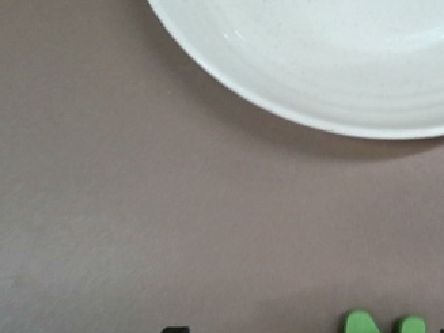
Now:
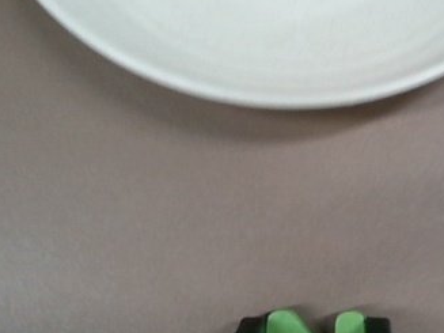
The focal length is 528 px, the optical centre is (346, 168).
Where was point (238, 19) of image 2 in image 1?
[329, 59]
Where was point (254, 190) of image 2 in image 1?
[342, 203]
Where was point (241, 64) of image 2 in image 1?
[333, 99]
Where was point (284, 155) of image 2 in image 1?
[366, 174]
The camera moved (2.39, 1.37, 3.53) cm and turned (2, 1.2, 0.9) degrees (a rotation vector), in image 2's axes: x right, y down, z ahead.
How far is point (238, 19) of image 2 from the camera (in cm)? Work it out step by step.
Same point in image 1: (329, 59)
Lens distortion: small
Corrected for the turn = (329, 59) rotated by (-2, -1.2, -0.9) degrees = (317, 78)
Parallax in x = 317 - 238 = 79 px
Pixels from centre = 317 - 346 = -29 px
Depth = (focal length * move right - pixels from centre * move ahead) / parallax = (528 * 2.39 - (-29) * 3.53) / 79 = (1261.92 - (-102.37)) / 79 = 1364.29 / 79 = 17.3 cm
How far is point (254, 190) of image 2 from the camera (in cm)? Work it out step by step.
Same point in image 1: (342, 203)
Lens distortion: small
Corrected for the turn = (342, 203) rotated by (-2, -1.2, -0.9) degrees = (332, 222)
Parallax in x = 332 - 254 = 78 px
Pixels from centre = 332 - 346 = -14 px
Depth = (focal length * move right - pixels from centre * move ahead) / parallax = (528 * 2.39 - (-14) * 3.53) / 78 = (1261.92 - (-49.42)) / 78 = 1311.34 / 78 = 16.8 cm
